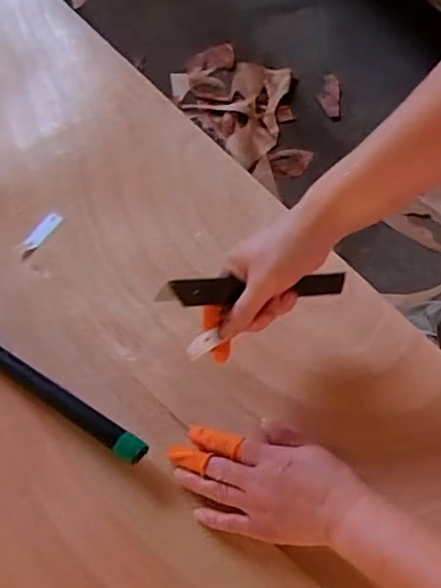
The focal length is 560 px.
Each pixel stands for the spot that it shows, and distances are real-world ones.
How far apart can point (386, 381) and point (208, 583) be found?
233 mm

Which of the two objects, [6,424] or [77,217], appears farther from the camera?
[77,217]

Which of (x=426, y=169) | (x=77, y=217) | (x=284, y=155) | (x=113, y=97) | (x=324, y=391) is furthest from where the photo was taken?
(x=284, y=155)

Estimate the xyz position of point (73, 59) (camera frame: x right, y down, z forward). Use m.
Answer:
(-0.163, -0.266, 0.695)

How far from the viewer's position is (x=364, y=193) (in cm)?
41.1

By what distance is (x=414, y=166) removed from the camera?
391 mm

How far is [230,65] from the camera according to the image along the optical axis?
5.613ft

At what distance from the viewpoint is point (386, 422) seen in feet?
1.584

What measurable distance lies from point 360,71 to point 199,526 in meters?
1.489

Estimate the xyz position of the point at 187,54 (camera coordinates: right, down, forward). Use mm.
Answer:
(-91, -718, 1798)

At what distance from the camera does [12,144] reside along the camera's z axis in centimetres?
64.5

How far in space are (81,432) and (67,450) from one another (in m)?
0.019

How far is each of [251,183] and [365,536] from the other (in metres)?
0.379

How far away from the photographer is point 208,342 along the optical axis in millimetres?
444

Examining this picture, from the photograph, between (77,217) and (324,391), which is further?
(77,217)

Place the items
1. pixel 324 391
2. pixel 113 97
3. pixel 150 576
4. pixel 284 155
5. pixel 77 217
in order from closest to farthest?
pixel 150 576 < pixel 324 391 < pixel 77 217 < pixel 113 97 < pixel 284 155

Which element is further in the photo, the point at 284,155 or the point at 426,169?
the point at 284,155

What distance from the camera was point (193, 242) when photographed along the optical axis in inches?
22.94

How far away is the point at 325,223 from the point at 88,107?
1.158 ft

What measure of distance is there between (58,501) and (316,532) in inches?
8.51

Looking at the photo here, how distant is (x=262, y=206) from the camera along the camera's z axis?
1.952 feet

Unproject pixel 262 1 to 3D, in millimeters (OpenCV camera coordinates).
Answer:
(139, -887, 1797)

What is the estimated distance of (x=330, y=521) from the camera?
0.398 m
